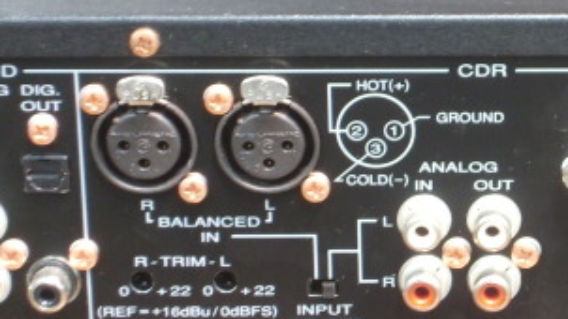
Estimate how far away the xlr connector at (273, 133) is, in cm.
57.6
